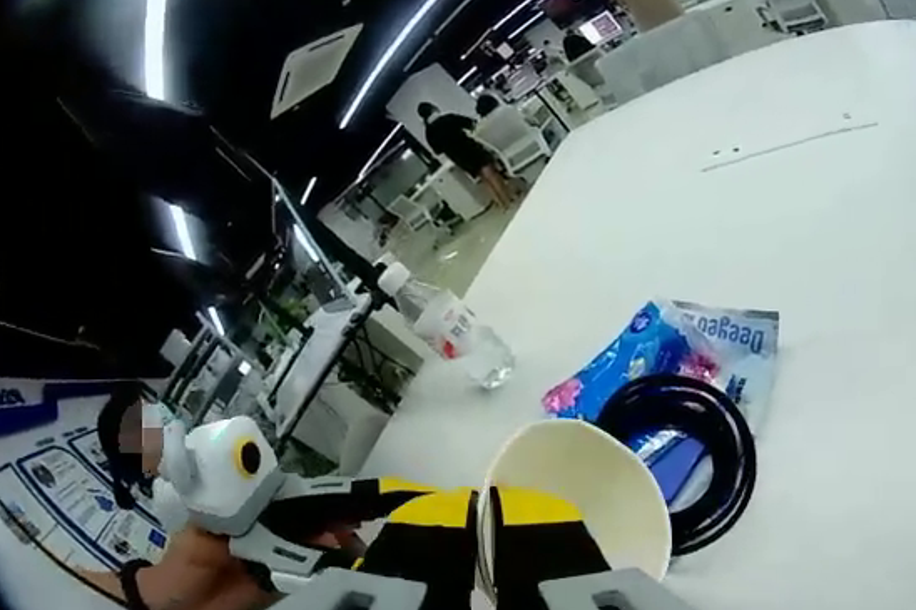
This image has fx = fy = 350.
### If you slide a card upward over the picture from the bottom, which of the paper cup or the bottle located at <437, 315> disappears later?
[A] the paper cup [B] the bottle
B

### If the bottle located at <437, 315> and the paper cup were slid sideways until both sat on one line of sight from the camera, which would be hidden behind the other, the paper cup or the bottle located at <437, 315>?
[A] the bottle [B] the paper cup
A

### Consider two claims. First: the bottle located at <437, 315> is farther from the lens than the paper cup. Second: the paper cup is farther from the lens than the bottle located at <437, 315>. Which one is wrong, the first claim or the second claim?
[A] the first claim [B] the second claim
B

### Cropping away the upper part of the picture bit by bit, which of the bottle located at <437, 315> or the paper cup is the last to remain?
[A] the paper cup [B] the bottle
A

